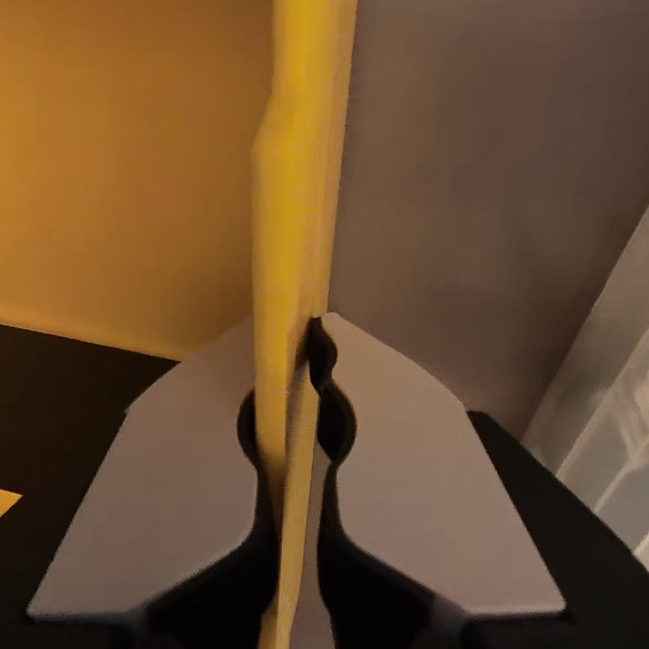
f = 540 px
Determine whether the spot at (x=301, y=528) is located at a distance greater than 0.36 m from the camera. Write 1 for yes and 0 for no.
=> 0
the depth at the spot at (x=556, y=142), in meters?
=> 0.154
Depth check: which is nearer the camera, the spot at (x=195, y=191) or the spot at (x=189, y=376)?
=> spot at (x=189, y=376)
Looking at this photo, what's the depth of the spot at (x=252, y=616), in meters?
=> 0.074
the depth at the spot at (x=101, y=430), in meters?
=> 0.090
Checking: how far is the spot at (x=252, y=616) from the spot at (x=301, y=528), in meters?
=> 0.113
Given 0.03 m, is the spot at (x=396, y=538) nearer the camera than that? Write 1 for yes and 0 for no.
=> 0
